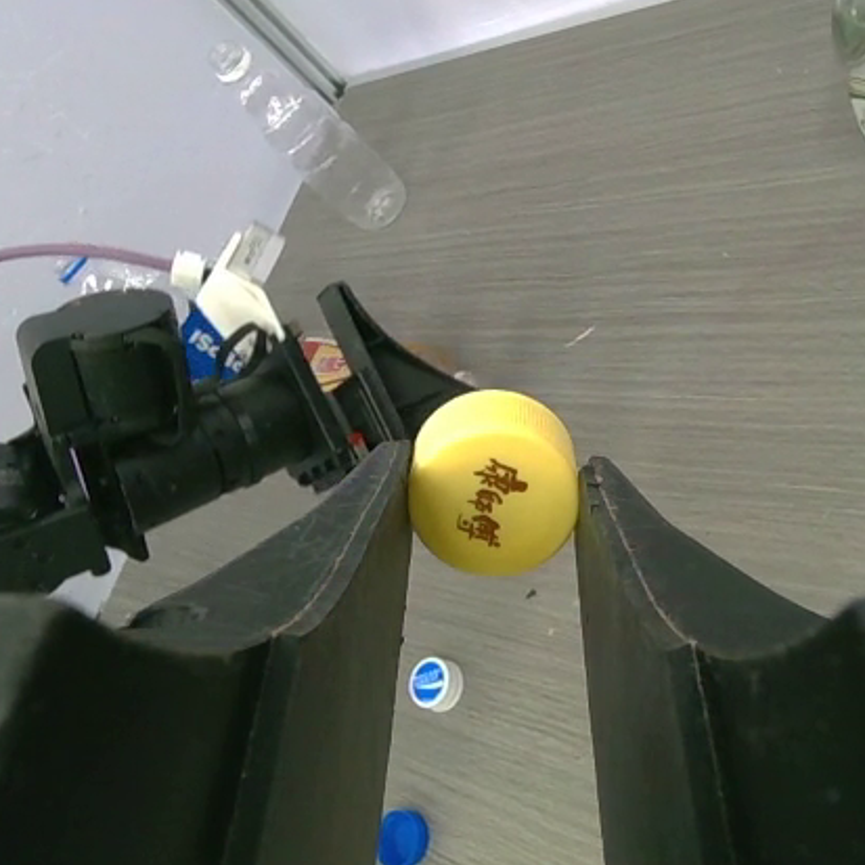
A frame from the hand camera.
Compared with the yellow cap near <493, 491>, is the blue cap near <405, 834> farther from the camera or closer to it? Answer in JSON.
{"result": "farther"}
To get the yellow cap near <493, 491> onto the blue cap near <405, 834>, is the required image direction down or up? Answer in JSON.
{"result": "down"}
